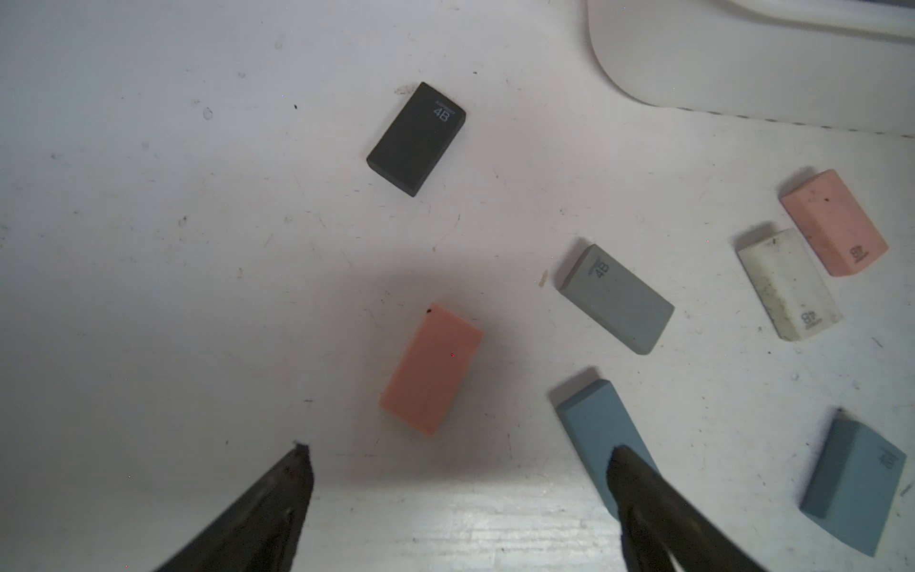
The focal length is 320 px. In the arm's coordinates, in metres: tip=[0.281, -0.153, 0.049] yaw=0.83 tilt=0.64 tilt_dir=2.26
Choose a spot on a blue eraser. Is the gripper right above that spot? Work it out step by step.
Blue eraser: at (591, 426)
Where the gripper would land: (445, 424)
Gap right in the image ≈ 0.058 m
Gap up in the image ≈ 0.000 m
Image right, in the arm's axes = (cos(yaw), sin(yaw)) = (cos(0.83), sin(0.83)) = (0.675, 0.738)
Image up, in the arm's axes = (-sin(yaw), cos(yaw)) = (-0.738, 0.675)
Move = gap right · image right + gap up · image up = 0.058 · (0.675, 0.738) + 0.000 · (-0.738, 0.675) = (0.039, 0.043) m
Goal = tip + move = (0.281, -0.153) + (0.039, 0.043) = (0.320, -0.110) m
Distance to move = √(0.039² + 0.043²) = 0.058 m
Lined up (within 0.02 m)? 0.058 ≥ 0.02, so no
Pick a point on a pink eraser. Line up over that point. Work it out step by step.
Pink eraser: at (431, 369)
Where the gripper would land: (445, 424)
Gap right in the image ≈ -0.007 m
Gap up in the image ≈ 0.022 m
Image right, in the arm's axes = (cos(yaw), sin(yaw)) = (cos(0.83), sin(0.83)) = (0.675, 0.738)
Image up, in the arm's axes = (-sin(yaw), cos(yaw)) = (-0.738, 0.675)
Move = gap right · image right + gap up · image up = -0.007 · (0.675, 0.738) + 0.022 · (-0.738, 0.675) = (-0.021, 0.010) m
Goal = tip + move = (0.281, -0.153) + (-0.021, 0.010) = (0.260, -0.143) m
Distance to move = √((-0.021)² + 0.010²) = 0.023 m
Lined up already (within 0.02 m)? 0.023 ≥ 0.02, so no
